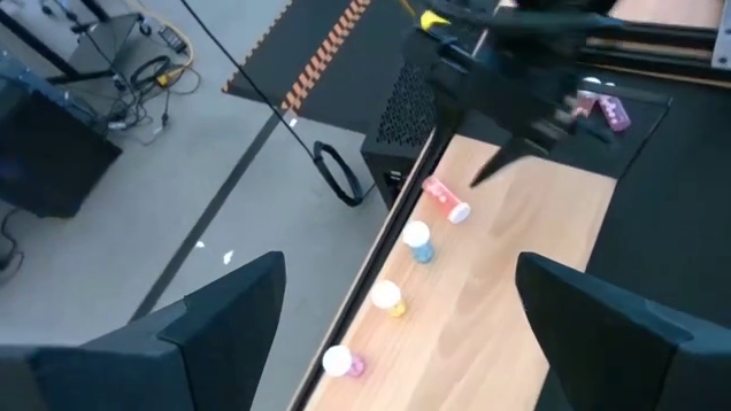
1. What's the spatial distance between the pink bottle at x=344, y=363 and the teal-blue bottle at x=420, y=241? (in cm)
14 centimetres
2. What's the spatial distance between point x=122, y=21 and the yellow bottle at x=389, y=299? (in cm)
310 centimetres
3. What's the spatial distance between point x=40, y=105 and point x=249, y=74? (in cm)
99 centimetres
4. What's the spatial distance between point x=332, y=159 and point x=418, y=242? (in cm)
123 centimetres
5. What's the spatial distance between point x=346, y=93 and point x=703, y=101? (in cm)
153 centimetres
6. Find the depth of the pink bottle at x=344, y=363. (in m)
0.34 metres
